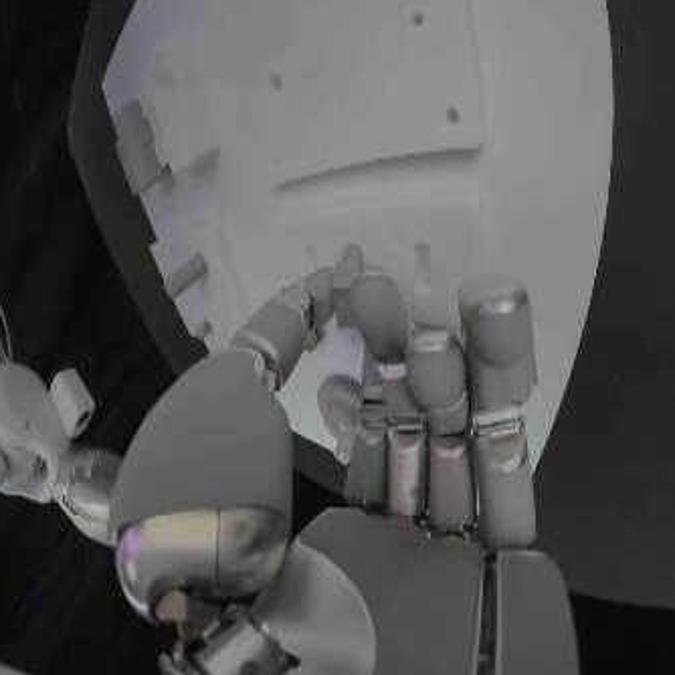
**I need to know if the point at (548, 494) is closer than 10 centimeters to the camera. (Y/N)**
N

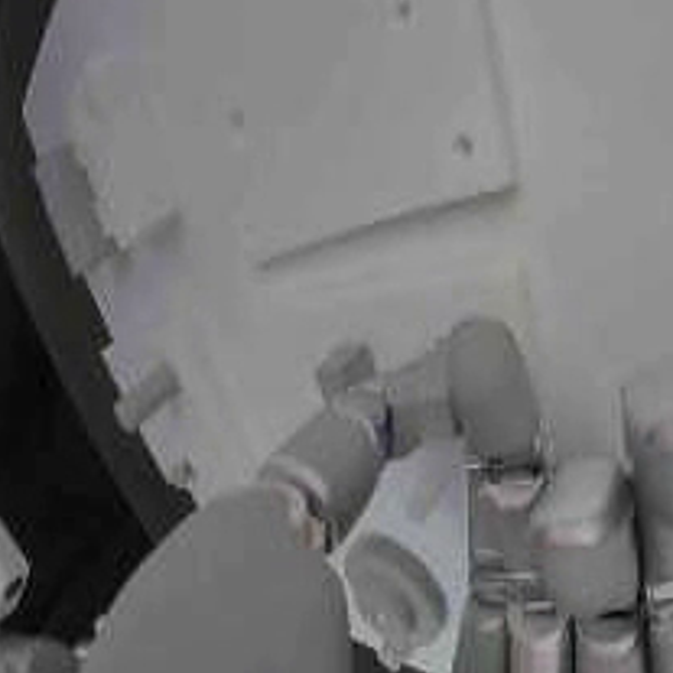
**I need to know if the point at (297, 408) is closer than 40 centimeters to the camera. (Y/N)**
Y

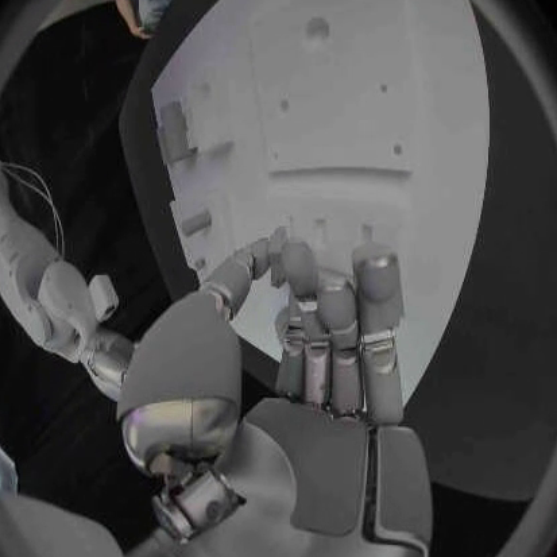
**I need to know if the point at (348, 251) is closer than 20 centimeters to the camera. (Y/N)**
Y

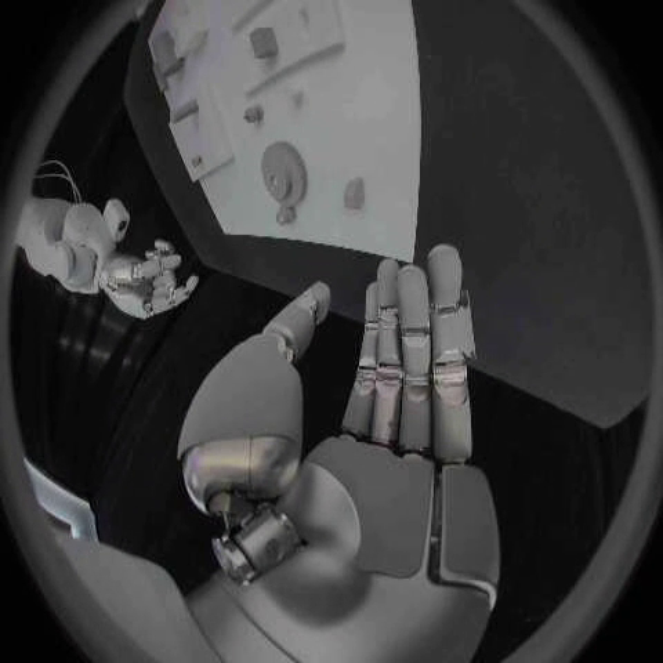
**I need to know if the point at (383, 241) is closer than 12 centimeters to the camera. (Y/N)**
N

